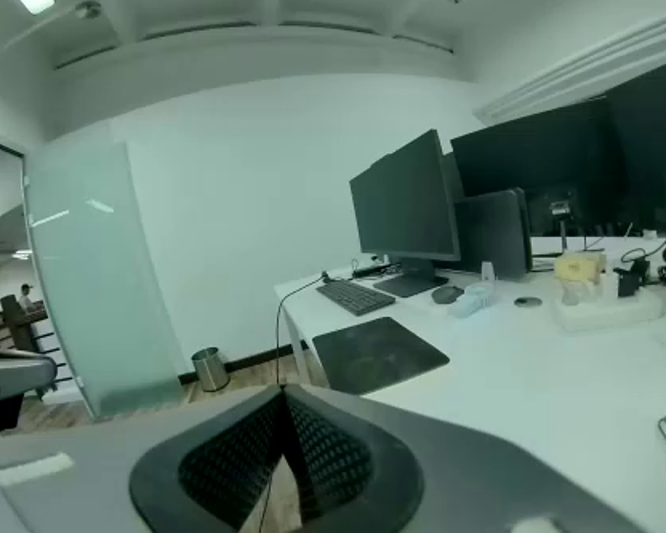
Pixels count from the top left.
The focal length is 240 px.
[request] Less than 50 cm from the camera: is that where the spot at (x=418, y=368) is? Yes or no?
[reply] Yes.
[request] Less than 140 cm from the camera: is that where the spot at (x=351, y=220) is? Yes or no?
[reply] No.
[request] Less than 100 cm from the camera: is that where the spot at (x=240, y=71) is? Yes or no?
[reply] No.
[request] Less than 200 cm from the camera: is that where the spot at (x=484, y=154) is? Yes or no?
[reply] Yes.
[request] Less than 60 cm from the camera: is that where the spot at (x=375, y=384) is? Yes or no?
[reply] Yes.
